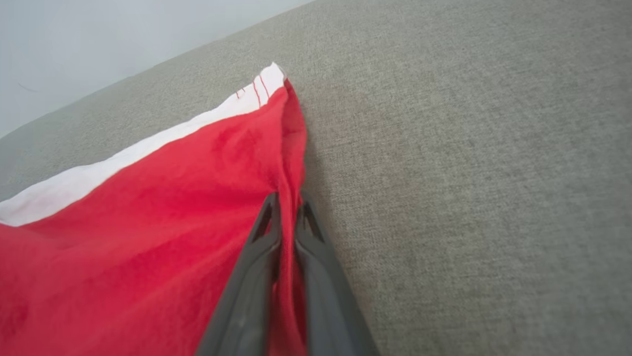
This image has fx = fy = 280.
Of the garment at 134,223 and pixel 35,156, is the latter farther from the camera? Yes
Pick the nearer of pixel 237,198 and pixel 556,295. Pixel 556,295
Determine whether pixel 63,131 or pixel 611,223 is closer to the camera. Pixel 611,223
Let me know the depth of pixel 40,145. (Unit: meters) 0.261 m
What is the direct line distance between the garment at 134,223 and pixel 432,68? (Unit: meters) 0.184 m
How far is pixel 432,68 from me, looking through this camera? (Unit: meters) 0.159 m
